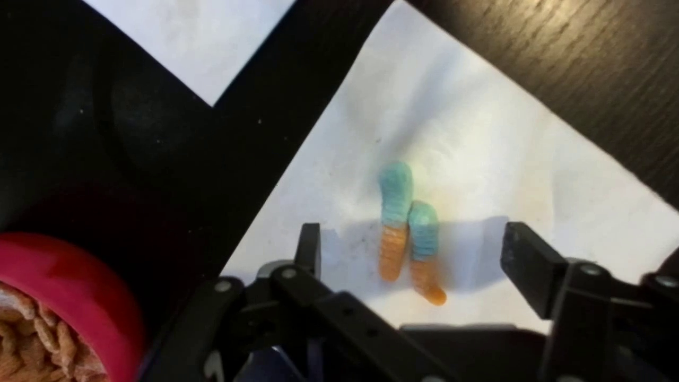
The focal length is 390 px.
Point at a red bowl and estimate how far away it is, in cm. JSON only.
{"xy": [50, 269], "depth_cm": 15.6}
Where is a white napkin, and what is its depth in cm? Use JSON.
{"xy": [427, 109], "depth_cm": 15.7}
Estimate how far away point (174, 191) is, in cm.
17.5
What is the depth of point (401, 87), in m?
0.155
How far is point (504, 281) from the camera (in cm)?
18.5
